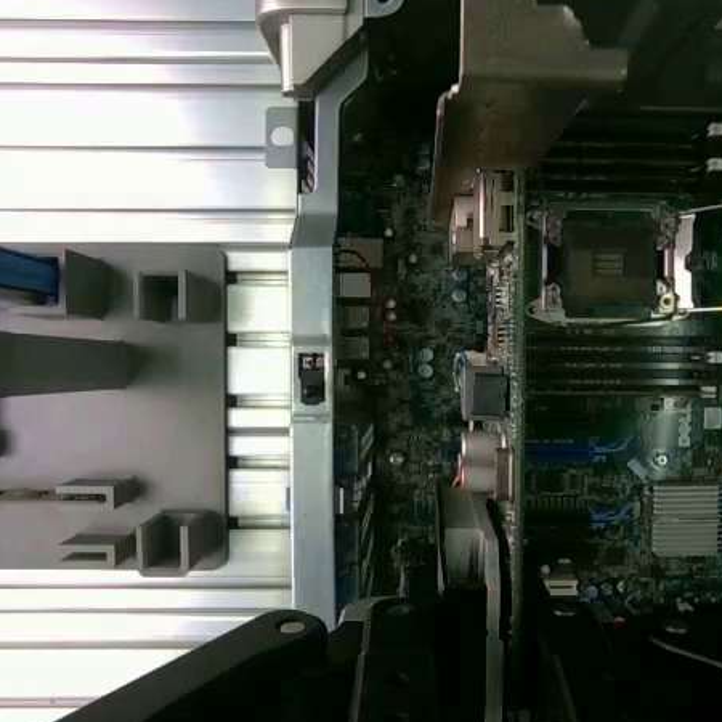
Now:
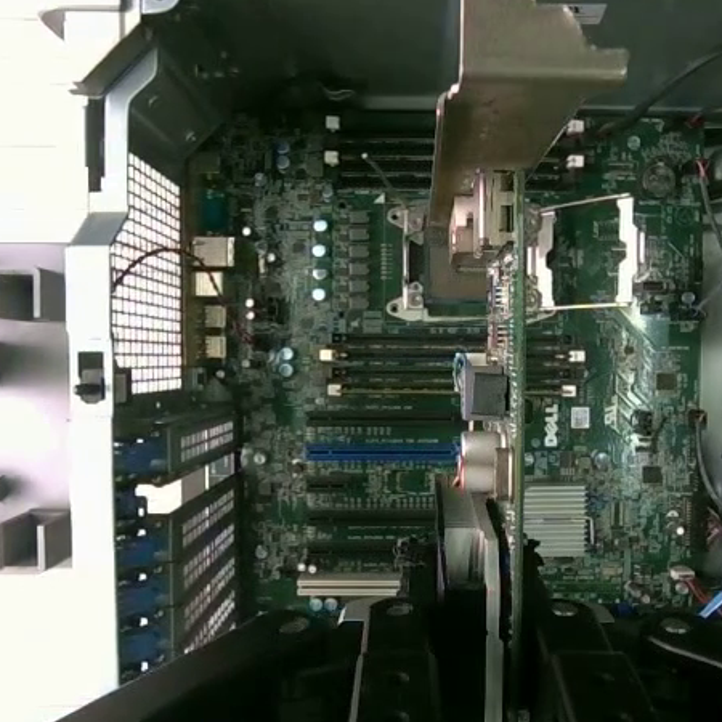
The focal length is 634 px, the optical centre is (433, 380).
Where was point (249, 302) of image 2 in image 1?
[391, 303]
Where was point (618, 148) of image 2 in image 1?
out of view
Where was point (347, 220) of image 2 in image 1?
hidden
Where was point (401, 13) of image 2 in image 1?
[587, 17]
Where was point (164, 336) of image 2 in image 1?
hidden
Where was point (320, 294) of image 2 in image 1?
[460, 295]
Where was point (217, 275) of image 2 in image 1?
[367, 276]
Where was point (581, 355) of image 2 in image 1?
[721, 356]
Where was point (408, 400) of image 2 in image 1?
[544, 401]
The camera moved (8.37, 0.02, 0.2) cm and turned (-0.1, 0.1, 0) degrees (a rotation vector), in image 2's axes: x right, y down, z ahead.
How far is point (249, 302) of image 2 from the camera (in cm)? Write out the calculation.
In image 1: (391, 303)
Lens distortion: small
With the camera's turn undone = (391, 303) rotated by (0.1, -0.1, 0) degrees = (390, 302)
Shift in x = 390 - 249 = 141 px
Pixels from centre = 390 - 433 = -43 px
Depth = (focal length * move right - pixels from centre * move ahead) / shift = (634 * 8.37 - (-43) * 0.2) / 141 = (5306.58 - (-8.6)) / 141 = 5315.18 / 141 = 37.7 cm
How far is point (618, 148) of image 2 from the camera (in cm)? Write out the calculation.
In image 1: out of view, so can't triangulate
Depth ≈ 38.6 cm
